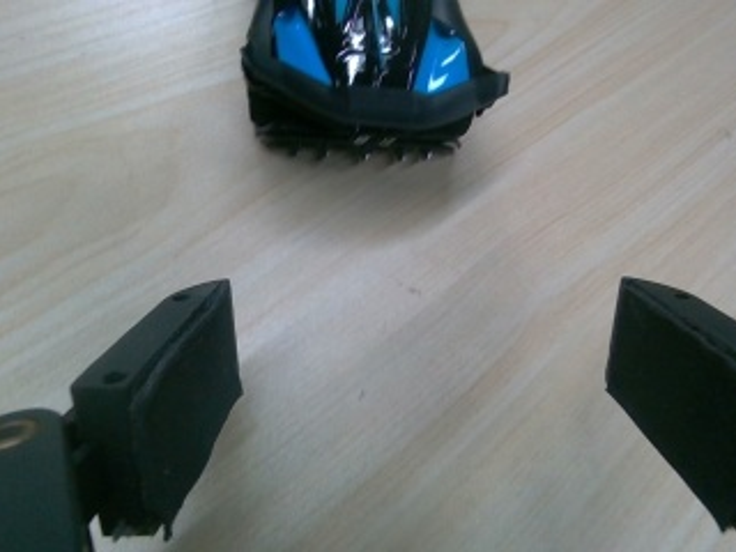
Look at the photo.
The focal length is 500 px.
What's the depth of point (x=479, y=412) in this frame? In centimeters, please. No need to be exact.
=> 13
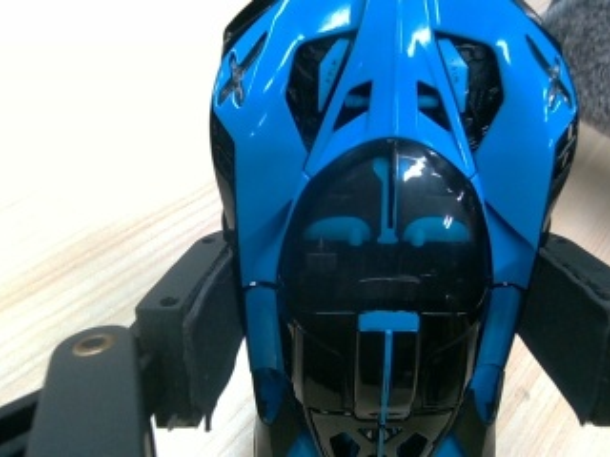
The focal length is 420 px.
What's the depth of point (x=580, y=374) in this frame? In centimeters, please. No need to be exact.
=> 6
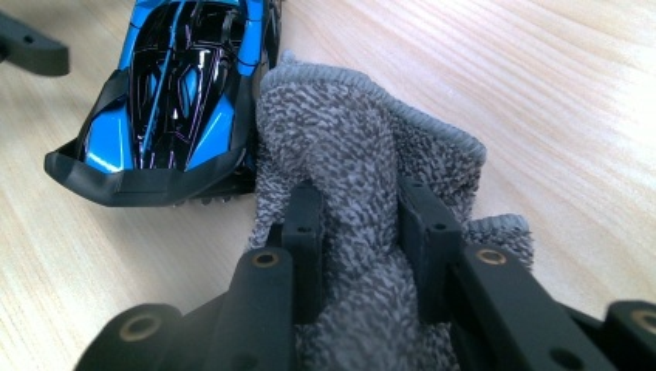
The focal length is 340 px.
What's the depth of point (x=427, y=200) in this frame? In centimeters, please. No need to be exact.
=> 8
